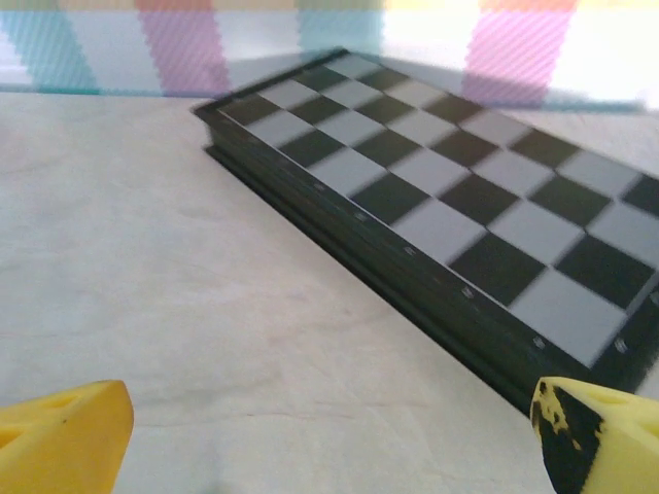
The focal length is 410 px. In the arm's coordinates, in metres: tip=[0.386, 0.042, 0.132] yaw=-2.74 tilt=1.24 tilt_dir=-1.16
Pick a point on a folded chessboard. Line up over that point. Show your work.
Folded chessboard: at (432, 196)
Spot straight below the gripper: below the picture
Offset right in the picture ≈ 0.065 m
Offset up in the picture ≈ 0.168 m
Picture right, in the arm's axes = (cos(yaw), sin(yaw)) = (cos(-2.74), sin(-2.74)) = (-0.920, -0.391)
Picture up, in the arm's axes = (-sin(yaw), cos(yaw)) = (0.391, -0.920)
Move = offset right · picture right + offset up · picture up = 0.065 · (-0.920, -0.391) + 0.168 · (0.391, -0.920) = (0.006, -0.180) m
New position = tip + move = (0.386, 0.042) + (0.006, -0.180) = (0.392, -0.138) m
Length of the move = √(0.006² + (-0.180)²) = 0.180 m
Lined up before moving (within 0.02 m)? 0.180 ≥ 0.02, so no
